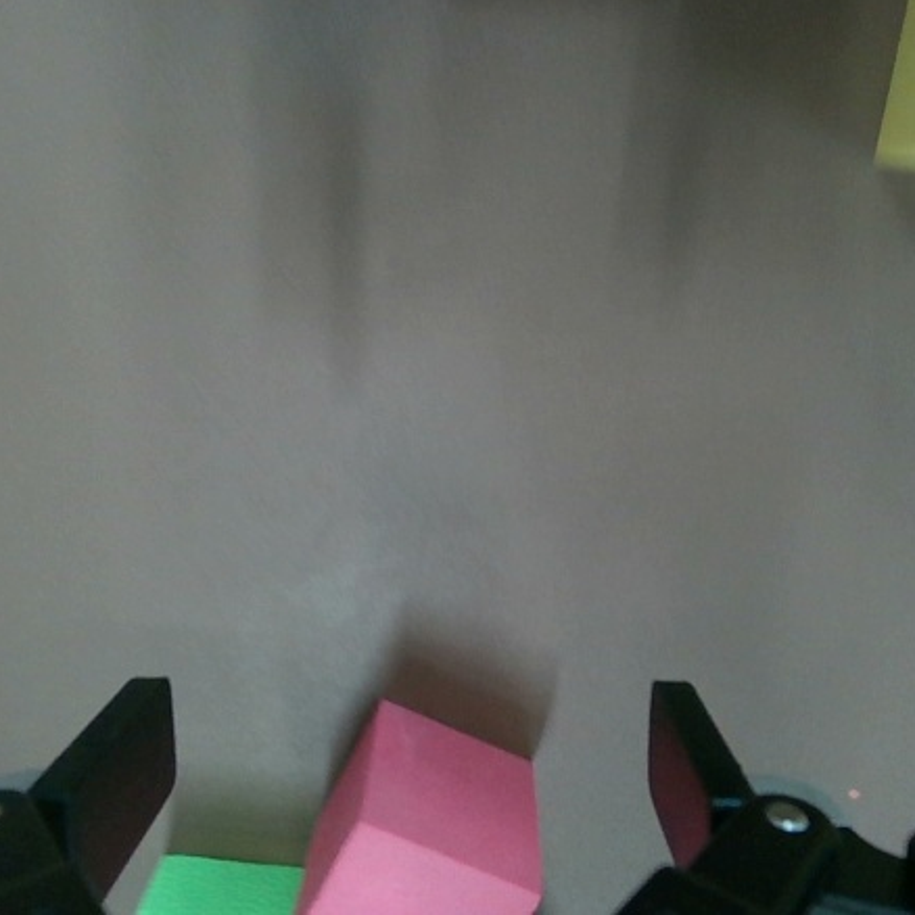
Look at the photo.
[request] What's the along-axis gap between the gripper tips and the red block at [425, 813] in inches? No need to be exact. Tell me briefly.
[reply] 3 in or so.
[request] As the gripper's camera sees it, which way, up or down, to aim at the red block at [425, 813]? Tell me briefly.
[reply] Down, as the camera sees it.
